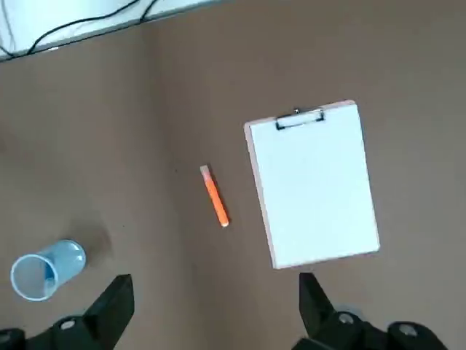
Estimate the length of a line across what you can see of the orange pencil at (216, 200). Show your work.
Actual span ≈ 13.4 cm
Edge pixels: (203, 165), (226, 226)
Span in the image = √((226 - 203)² + (226 - 165)²) = 65 px
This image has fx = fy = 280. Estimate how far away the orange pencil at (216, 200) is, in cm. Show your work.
Depth = focal length · actual span / span in the image = 280 · 13.4 / 65 = 57.7 cm
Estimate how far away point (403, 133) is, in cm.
55.6
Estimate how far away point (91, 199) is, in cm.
60.0
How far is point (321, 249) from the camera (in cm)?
58.3
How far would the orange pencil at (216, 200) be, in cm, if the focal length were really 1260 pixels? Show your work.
Depth = focal length · actual span / span in the image = 1260 · 13.4 / 65 = 259.8 cm
